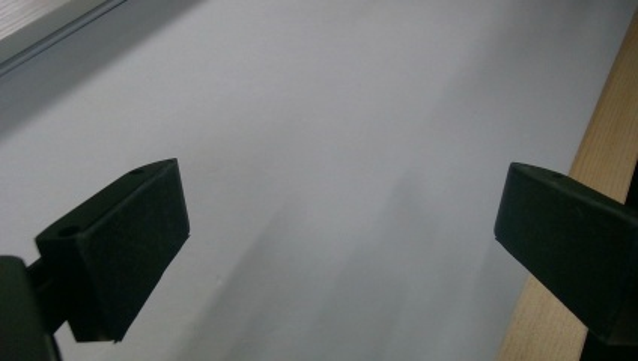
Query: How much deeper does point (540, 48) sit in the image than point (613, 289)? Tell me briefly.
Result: Depth-wise, point (540, 48) exceeds point (613, 289) by 13.0 cm.
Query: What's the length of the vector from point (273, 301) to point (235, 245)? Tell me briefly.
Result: The real-world distance between point (273, 301) and point (235, 245) is approximately 2.7 cm.
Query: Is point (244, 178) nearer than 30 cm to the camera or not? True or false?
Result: True.
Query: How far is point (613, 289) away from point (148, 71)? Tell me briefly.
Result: A straight line from point (613, 289) to point (148, 71) would be 20.9 cm long.
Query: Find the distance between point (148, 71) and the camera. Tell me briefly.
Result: The camera sees point (148, 71) at a depth of 18.0 cm.
